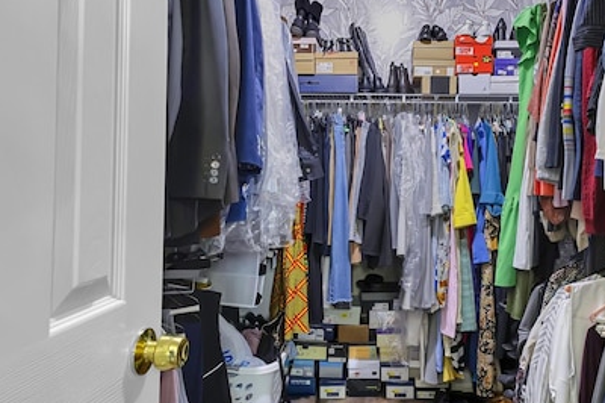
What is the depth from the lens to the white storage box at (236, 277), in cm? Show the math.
Opposite edges: (207, 272), (272, 272)
Actual size parallel to the image plane ≈ 21.6 cm
Apparent size = 272 − 207 = 65 px
Focal length ≈ 510 px
Distance from the camera = focal length × actual size / apparent size = 510 × 21.6 / 65 = 169.5 cm
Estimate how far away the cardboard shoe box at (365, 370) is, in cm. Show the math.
Opposite edges: (346, 369), (380, 370)
Actual size parallel to the image plane ≈ 18.7 cm
Apparent size = √((380 − 346)² + (370 − 369)²) = 34 px
Distance from the camera = focal length × actual size / apparent size = 510 × 18.7 / 34 = 280.5 cm
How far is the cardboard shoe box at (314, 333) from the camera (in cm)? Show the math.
Opposite edges: (294, 336), (336, 336)
Actual size parallel to the image plane ≈ 24.0 cm
Apparent size = 336 − 294 = 42 px
Distance from the camera = focal length × actual size / apparent size = 510 × 24.0 / 42 = 291.4 cm
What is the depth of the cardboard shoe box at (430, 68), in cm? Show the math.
Opposite edges: (411, 69), (454, 68)
Actual size parallel to the image plane ≈ 23.4 cm
Apparent size = √((454 − 411)² + (69 − 68)²) = 43 px
Distance from the camera = focal length × actual size / apparent size = 510 × 23.4 / 43 = 277.5 cm
